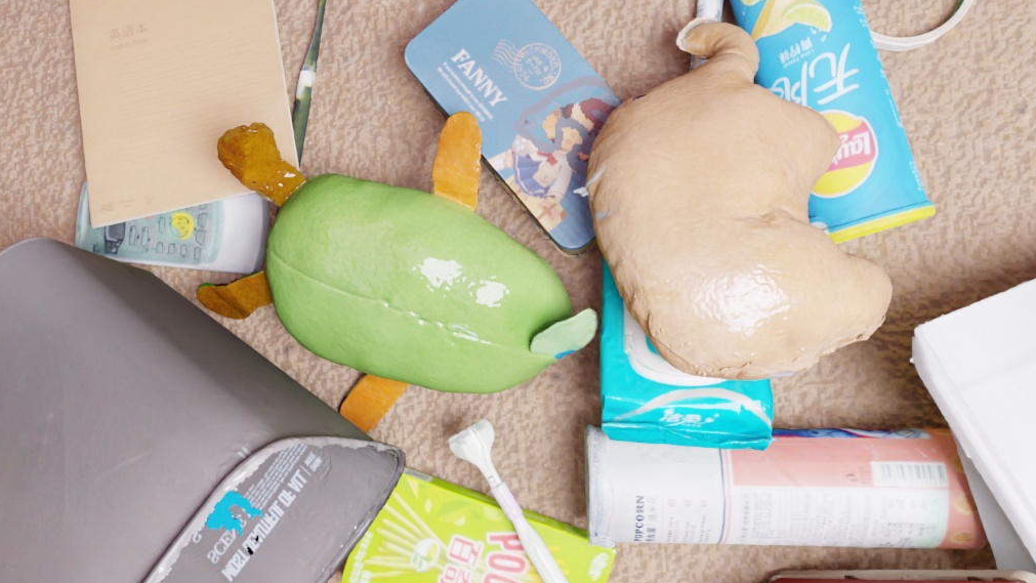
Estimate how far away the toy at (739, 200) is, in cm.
50.8
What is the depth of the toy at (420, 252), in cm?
58.4
